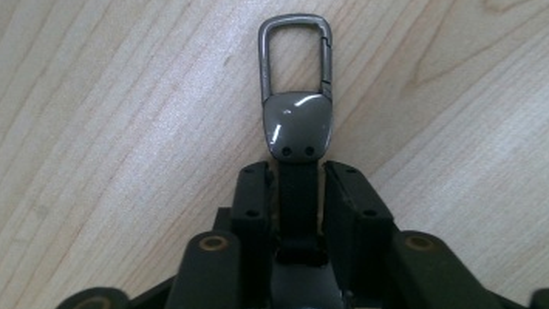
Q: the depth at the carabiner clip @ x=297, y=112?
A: I'd estimate 8.4 cm.
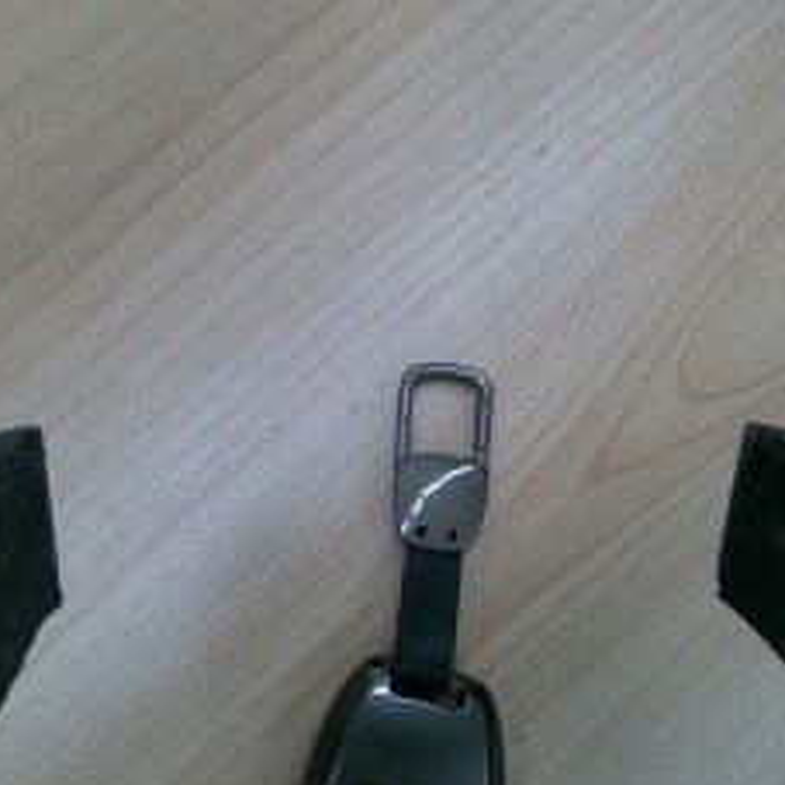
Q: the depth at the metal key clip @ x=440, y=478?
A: I'd estimate 16.4 cm.
